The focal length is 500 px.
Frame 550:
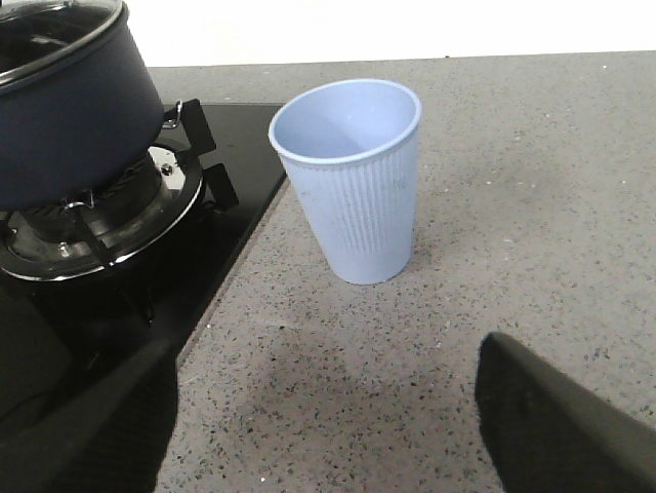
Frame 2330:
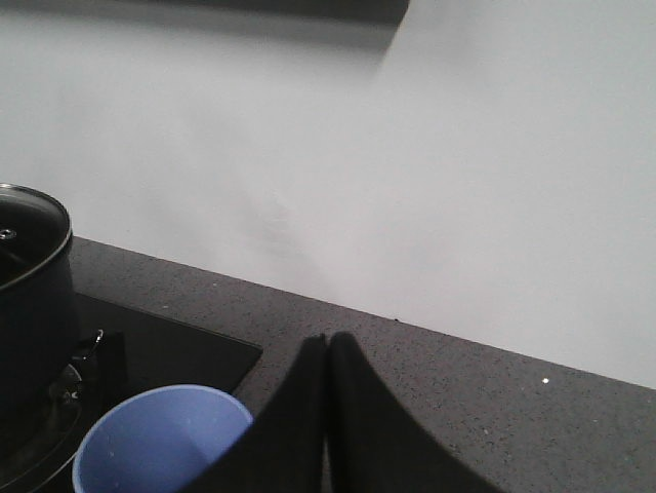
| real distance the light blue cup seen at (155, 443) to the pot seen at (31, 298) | 4.4 inches. |
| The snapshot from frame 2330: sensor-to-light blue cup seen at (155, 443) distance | 10.9 inches. |
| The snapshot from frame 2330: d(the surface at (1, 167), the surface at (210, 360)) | 16.2 inches. |
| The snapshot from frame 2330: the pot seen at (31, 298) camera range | 11.6 inches. |
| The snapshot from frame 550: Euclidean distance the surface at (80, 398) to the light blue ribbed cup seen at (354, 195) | 7.3 inches. |
